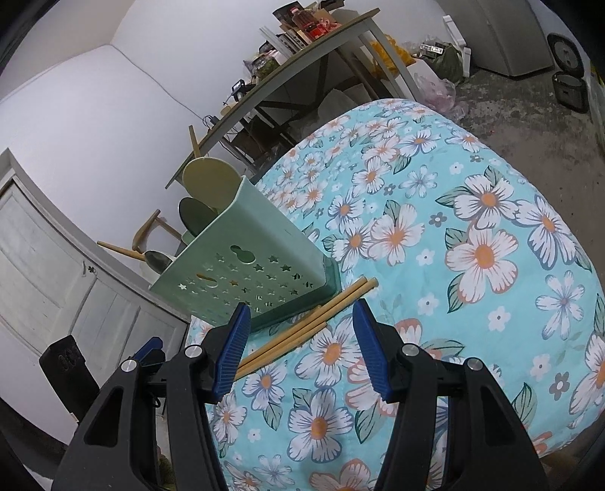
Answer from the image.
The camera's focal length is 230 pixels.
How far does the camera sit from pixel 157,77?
approximately 161.7 cm
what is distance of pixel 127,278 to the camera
approximately 129.5 cm
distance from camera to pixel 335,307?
approximately 22.1 cm
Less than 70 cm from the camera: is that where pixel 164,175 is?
no
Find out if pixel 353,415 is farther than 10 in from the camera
no
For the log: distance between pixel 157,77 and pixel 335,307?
approximately 282.0 cm
